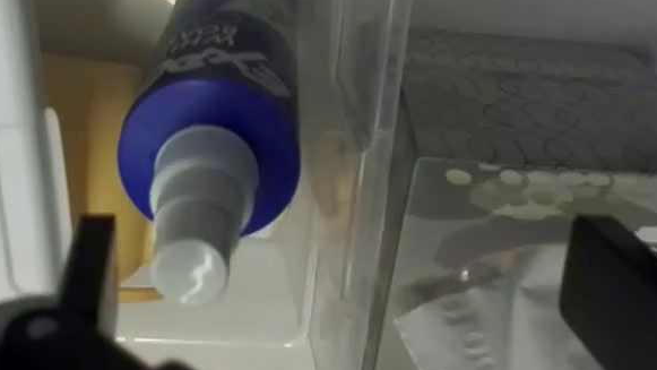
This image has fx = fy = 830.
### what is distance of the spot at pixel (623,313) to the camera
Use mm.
149

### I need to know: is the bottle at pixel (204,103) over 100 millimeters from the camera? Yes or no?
Yes

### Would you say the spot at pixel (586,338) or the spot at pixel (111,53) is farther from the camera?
spot at pixel (111,53)

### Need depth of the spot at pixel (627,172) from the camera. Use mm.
258

